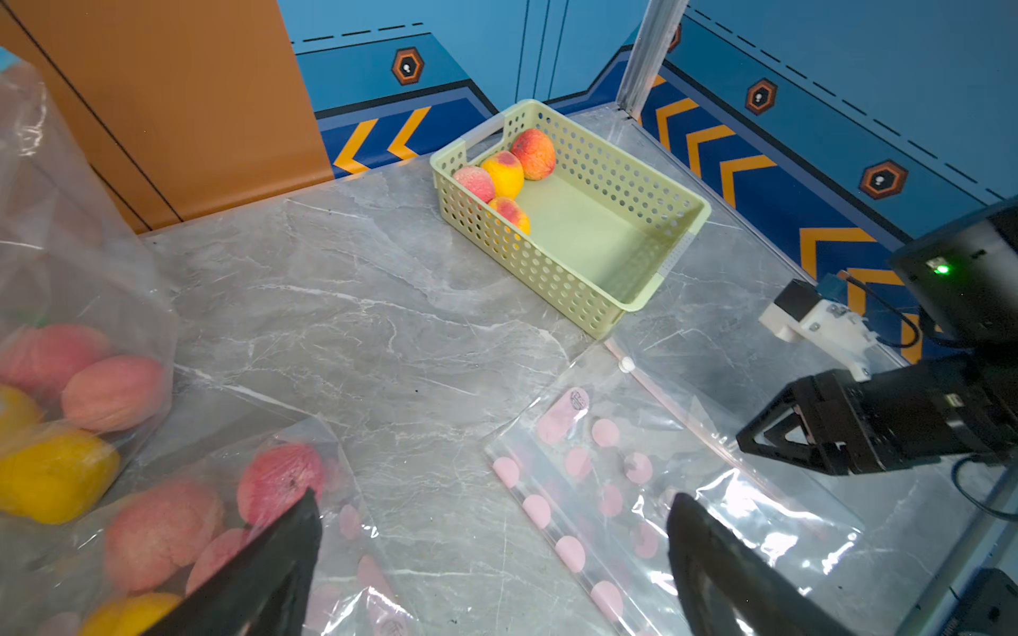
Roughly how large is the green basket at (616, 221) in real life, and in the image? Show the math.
Real size ~ 29.7 cm
Opposite edges: (464, 134), (663, 279)
Size in the image = sqrt((663 - 464)**2 + (279 - 134)**2) = 246 px
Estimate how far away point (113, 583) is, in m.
0.24
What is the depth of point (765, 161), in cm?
57.3
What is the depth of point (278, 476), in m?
0.28
